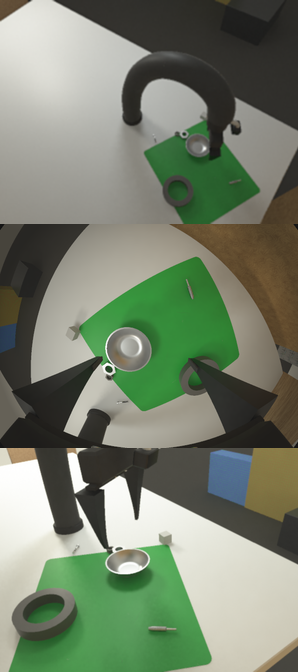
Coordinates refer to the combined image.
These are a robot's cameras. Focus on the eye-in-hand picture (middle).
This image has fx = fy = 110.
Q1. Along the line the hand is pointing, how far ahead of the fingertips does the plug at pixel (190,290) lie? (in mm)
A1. 116 millimetres

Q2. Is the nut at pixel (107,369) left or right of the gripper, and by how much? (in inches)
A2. left 3.9 inches

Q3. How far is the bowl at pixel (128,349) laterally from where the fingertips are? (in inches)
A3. left 1.6 inches

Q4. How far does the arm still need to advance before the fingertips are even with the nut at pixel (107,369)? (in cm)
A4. 11.8 centimetres

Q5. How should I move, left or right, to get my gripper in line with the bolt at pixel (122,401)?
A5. left

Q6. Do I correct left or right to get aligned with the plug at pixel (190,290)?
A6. right

